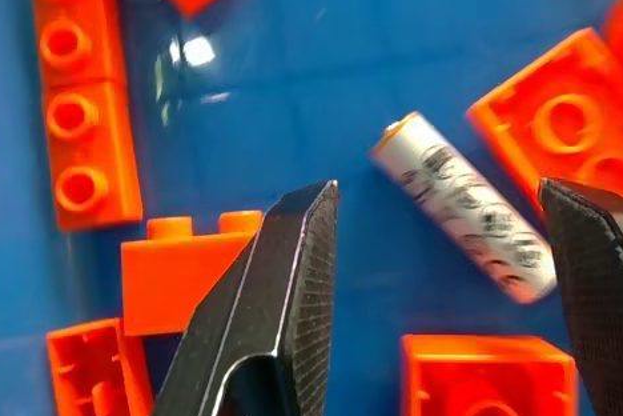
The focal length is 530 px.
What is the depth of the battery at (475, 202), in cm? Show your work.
True size ~ 1.5 cm
Opposite edges: (446, 232), (492, 185)
Size in pixels = sqrt((492 - 446)**2 + (232 - 185)**2) = 66 px
Distance = focal length * true size / size in pixels = 530 * 1.5 / 66 = 12.0 cm
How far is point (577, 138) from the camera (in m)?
0.119
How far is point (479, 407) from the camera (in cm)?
10.0
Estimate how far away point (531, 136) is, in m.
0.121
